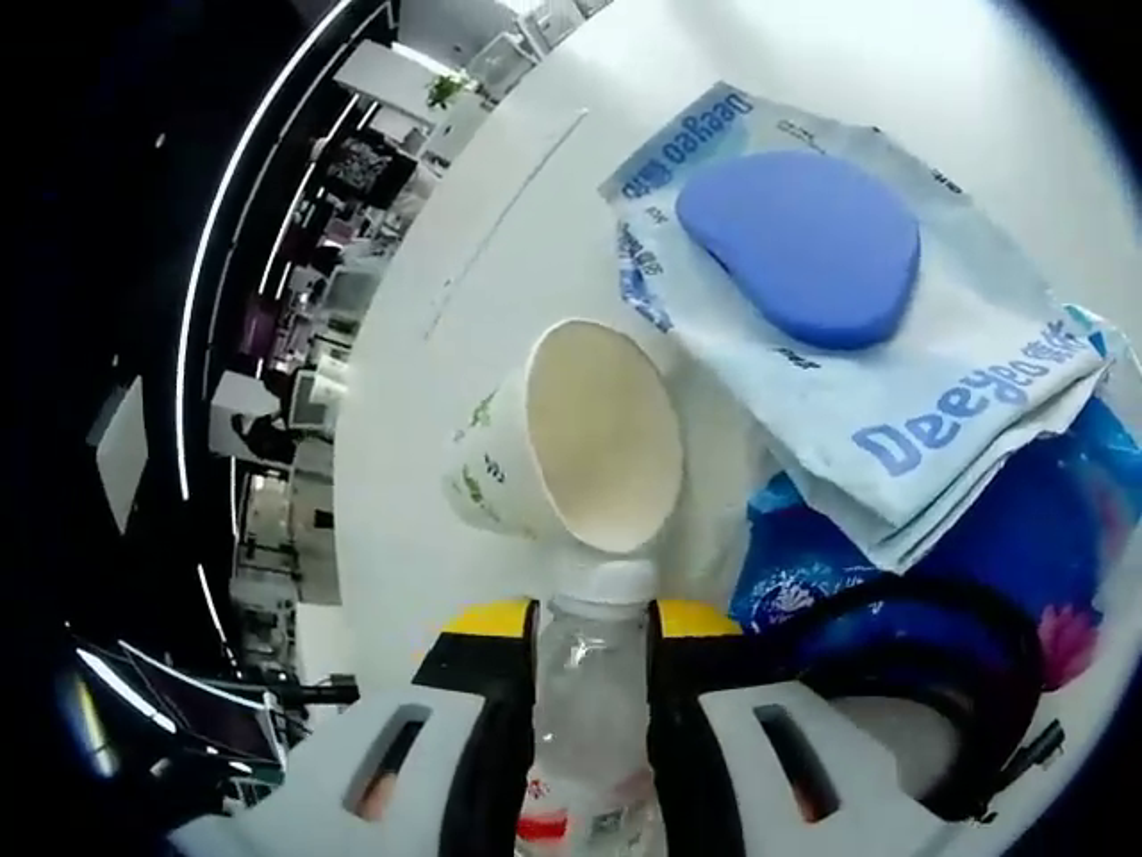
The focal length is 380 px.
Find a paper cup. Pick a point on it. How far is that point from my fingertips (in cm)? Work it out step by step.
Where the fingertips would meet: pixel (621, 588), depth ≈ 12.8 cm
Paper cup: pixel (564, 454), depth ≈ 10.2 cm
Ahead = object depth − fingertip depth = 10.2 − 12.8 = -2.6 cm
Right of the fingertips ≈ -1.8 cm
Down from the fingertips ≈ -5.0 cm
Straight-line distance = √(ahead² + right² + down²) = √((-2.6)² + (-1.8)² + (-5.0)²) = 5.9 cm
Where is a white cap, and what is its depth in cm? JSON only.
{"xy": [620, 581], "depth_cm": 10.3}
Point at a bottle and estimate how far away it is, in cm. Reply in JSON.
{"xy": [596, 722], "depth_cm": 12.8}
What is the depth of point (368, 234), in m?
2.401
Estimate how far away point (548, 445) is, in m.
0.099
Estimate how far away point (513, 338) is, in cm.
23.8
